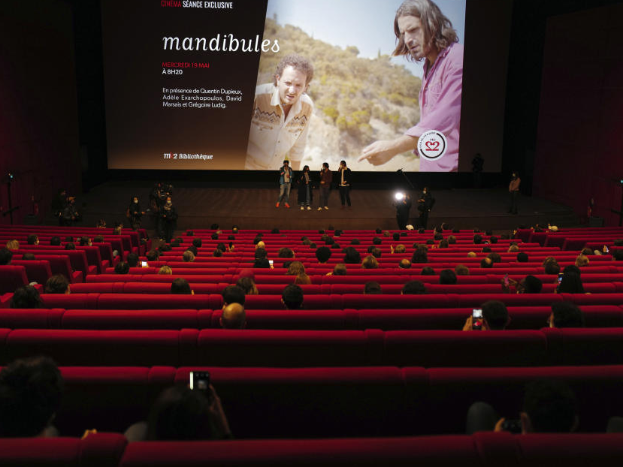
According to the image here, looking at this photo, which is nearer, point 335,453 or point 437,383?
point 335,453

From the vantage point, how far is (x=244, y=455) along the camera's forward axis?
177 centimetres

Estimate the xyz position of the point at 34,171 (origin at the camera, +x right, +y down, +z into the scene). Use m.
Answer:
(-6.85, -1.53, 14.49)

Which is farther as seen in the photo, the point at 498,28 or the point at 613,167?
the point at 498,28

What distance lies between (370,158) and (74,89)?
921 centimetres

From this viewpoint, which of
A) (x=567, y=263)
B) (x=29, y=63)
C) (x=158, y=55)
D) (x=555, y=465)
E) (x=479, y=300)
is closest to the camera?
(x=555, y=465)

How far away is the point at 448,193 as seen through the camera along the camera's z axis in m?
18.9

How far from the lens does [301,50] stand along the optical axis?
18.1 metres

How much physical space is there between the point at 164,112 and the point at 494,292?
49.0 feet

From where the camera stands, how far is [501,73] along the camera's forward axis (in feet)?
62.0

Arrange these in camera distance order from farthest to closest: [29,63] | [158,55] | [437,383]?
1. [158,55]
2. [29,63]
3. [437,383]

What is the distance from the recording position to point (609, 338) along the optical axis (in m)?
3.18

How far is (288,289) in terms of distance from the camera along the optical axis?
4227 millimetres

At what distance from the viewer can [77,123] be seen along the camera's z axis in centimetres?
1756

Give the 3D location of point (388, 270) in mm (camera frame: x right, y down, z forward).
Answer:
(907, 440, 6897)

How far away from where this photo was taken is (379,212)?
15964 mm

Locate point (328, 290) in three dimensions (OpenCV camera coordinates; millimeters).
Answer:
(157, 523, 5309)

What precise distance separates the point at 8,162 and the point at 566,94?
14.8 m

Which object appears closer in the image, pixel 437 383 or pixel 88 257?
pixel 437 383

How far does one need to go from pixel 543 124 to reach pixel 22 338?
17622 millimetres

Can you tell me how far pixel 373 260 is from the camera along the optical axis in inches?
283

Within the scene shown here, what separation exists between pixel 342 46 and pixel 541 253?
1123 centimetres

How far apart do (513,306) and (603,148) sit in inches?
504
